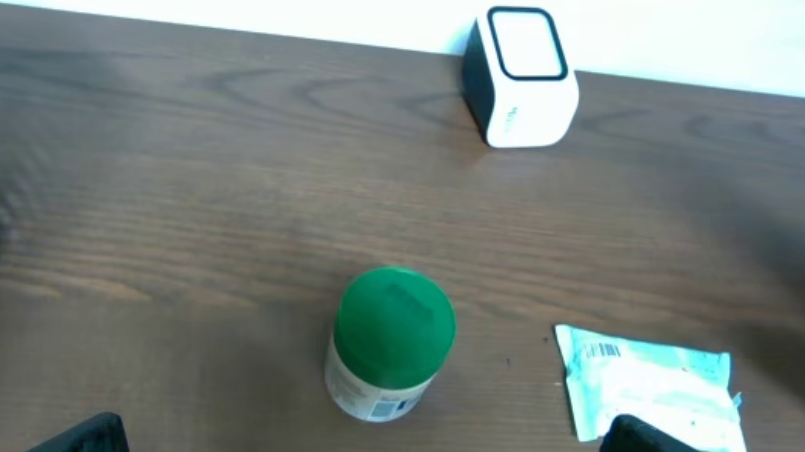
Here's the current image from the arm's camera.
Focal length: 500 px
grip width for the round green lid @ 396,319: 6 cm
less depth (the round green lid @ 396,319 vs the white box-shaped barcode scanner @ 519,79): The round green lid
